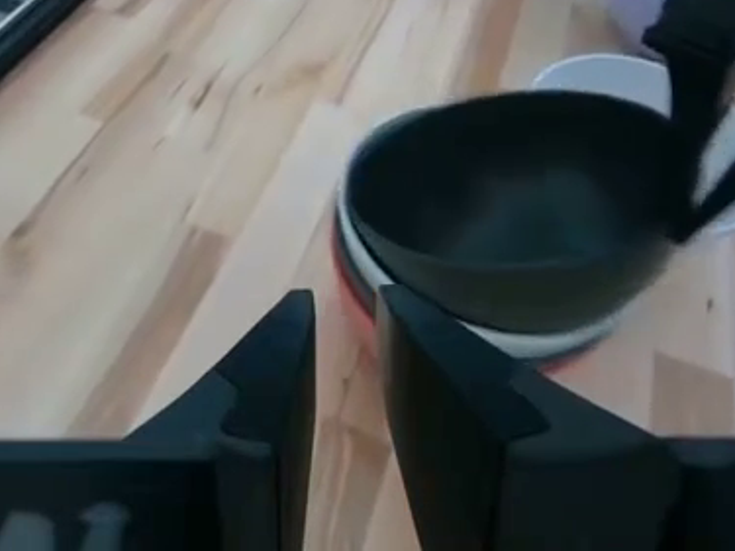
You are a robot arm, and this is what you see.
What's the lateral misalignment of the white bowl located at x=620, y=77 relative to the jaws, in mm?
216 mm right

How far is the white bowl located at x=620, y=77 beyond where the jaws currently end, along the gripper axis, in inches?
13.2 in

